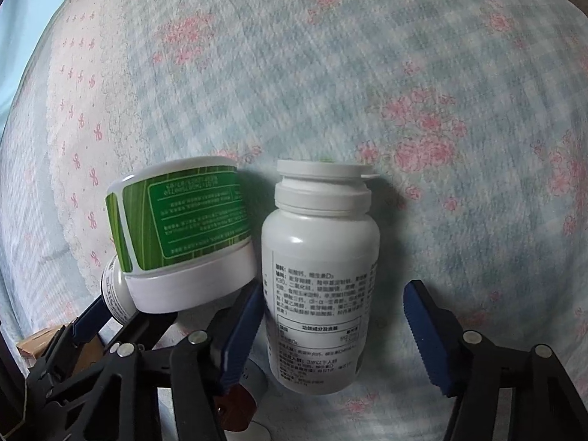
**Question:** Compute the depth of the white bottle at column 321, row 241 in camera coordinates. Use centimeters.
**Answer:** 9.0 centimeters

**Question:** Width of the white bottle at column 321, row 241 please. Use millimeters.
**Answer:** 44 millimeters

